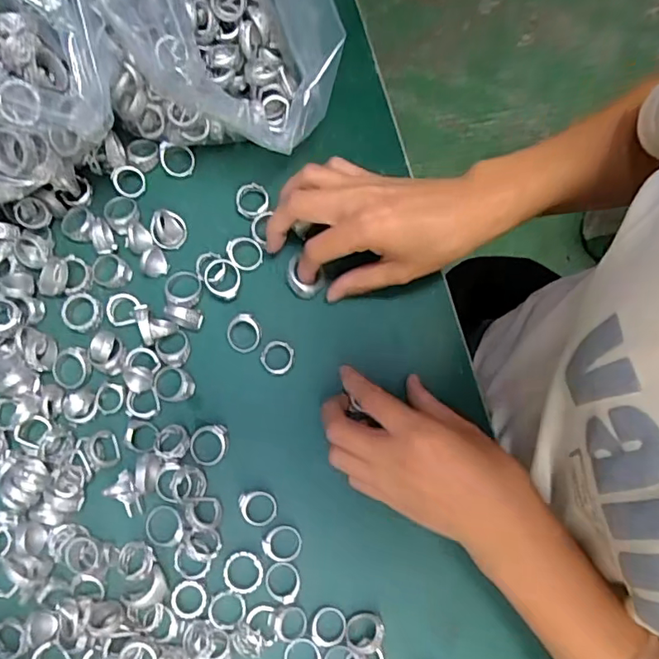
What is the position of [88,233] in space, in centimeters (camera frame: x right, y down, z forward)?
(-17.7, -6.7, 38.2)

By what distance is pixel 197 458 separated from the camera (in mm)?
350

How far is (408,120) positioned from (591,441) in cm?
119.9

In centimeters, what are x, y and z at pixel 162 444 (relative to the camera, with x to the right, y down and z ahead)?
(-11.4, 7.9, 34.9)

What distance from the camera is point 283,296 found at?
14.94 inches

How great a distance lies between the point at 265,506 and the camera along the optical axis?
34.4 centimetres

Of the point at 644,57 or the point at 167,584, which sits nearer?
the point at 167,584

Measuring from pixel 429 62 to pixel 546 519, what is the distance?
51.08 inches

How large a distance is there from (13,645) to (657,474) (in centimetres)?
37.6

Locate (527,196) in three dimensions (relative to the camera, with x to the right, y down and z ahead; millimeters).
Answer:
(117, -78, 340)

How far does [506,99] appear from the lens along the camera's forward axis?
1364mm

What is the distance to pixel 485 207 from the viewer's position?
1.113 feet

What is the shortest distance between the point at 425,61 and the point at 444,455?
4.220 ft

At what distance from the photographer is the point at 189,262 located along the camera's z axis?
0.385 m

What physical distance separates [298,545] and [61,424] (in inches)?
7.08

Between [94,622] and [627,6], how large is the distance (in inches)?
66.60

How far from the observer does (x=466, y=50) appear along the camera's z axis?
4.514 ft

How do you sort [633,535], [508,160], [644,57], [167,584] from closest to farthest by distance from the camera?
[633,535] < [167,584] < [508,160] < [644,57]

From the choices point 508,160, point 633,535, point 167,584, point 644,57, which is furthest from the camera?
point 644,57

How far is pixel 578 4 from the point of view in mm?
1400

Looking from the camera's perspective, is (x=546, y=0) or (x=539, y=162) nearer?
(x=539, y=162)

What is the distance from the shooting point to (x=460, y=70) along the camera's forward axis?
1.364 meters

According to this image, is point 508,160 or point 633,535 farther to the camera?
point 508,160
